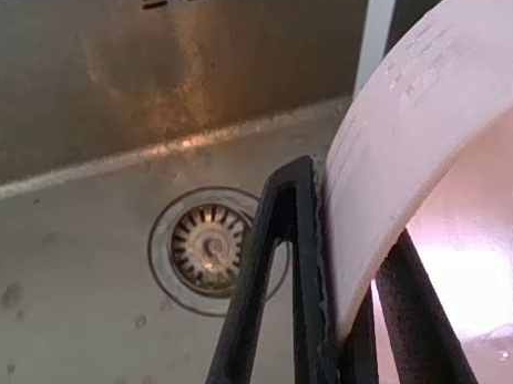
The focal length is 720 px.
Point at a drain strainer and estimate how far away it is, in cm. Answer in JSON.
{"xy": [198, 241], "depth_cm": 58.1}
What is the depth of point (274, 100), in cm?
59.8
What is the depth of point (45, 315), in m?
0.558
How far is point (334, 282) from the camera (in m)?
0.103
